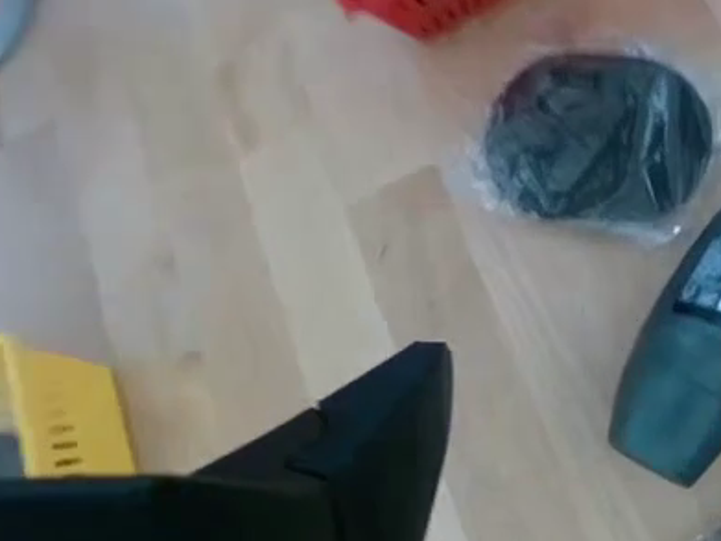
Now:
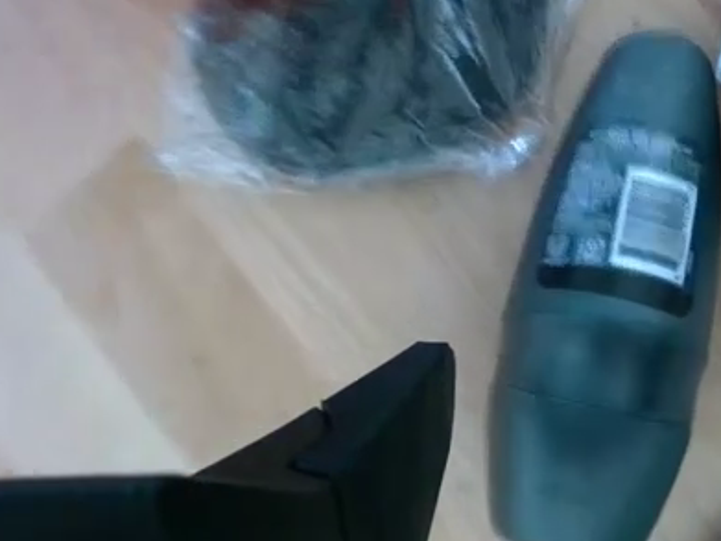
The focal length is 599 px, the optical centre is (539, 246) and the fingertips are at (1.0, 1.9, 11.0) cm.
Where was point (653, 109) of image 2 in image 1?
out of view
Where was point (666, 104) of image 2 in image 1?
out of view
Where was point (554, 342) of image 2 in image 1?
[674, 342]
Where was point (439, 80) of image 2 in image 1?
[636, 182]
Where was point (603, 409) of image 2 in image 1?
[695, 384]
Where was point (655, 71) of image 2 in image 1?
out of view
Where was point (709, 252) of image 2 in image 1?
out of view
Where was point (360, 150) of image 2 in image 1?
[575, 209]
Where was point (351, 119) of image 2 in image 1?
[578, 189]
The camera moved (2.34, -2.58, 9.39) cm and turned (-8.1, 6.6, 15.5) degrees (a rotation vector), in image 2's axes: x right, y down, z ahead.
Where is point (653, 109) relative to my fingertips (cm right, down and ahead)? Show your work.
In image 1: out of view, so can't triangulate
Depth by eye ≈ 12.9 cm
Right of the camera = (x − centre x) × depth / focal length = (653 − 539) × 12.9 / 599 = 2.5 cm
Down from the camera = (y − centre y) × depth / focal length = (109 − 246) × 12.9 / 599 = -3.0 cm
From the fingertips = (right, down, depth) − fingertips = (2.5, -3.0, 12.9) − (1.0, 1.9, 11.0) = (1.5, -4.9, 1.9) cm
Is that point where the fingertips would close? no
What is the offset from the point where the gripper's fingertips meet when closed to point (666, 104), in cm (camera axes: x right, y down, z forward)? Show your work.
In image 1: out of view, so can't triangulate
Depth by eye ≈ 12.9 cm
Right of the camera = (x − centre x) × depth / focal length = (666 − 539) × 12.9 / 599 = 2.7 cm
Down from the camera = (y − centre y) × depth / focal length = (104 − 246) × 12.9 / 599 = -3.1 cm
From the fingertips = (right, down, depth) − fingertips = (2.7, -3.1, 12.9) − (1.0, 1.9, 11.0) = (1.7, -5.0, 1.9) cm
Is that point where the fingertips would close? no
